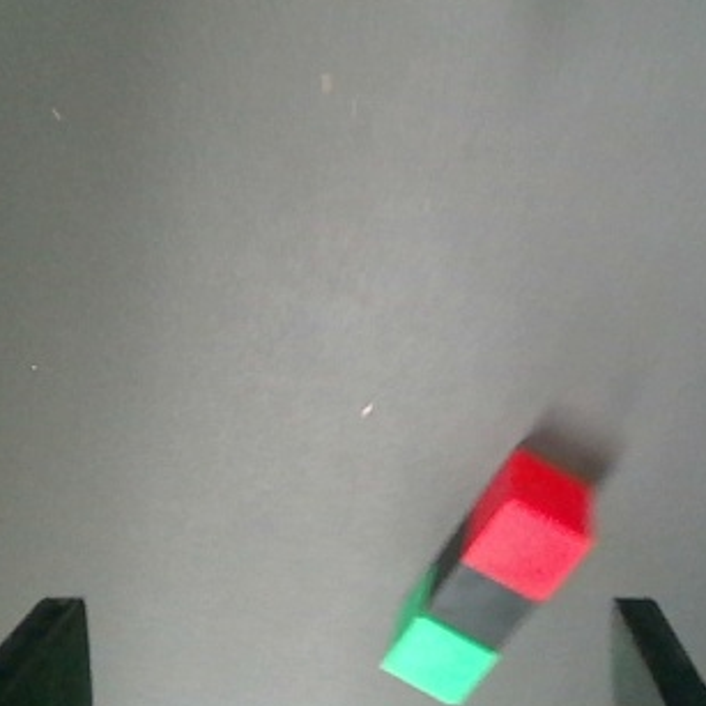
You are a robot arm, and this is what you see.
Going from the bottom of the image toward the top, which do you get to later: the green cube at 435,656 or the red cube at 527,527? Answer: The red cube.
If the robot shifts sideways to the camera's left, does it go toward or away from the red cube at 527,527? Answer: Away from.
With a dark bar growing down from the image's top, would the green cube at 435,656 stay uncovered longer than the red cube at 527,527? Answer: Yes.
